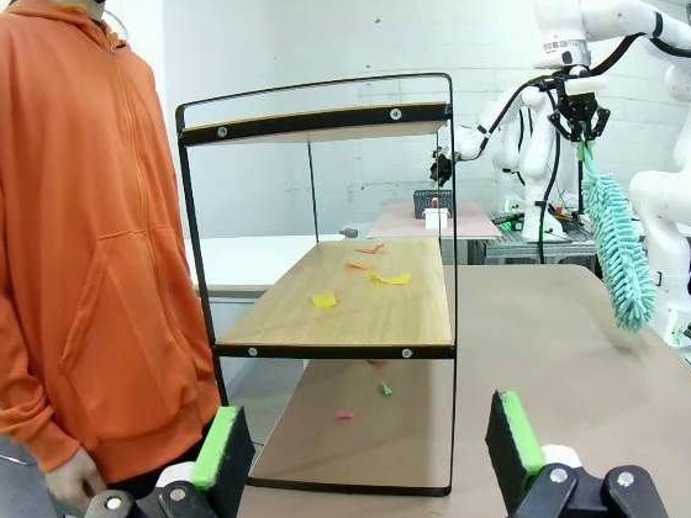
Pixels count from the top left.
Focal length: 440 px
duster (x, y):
(620, 250)
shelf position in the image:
(358, 324)
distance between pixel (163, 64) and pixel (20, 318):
66.4 inches
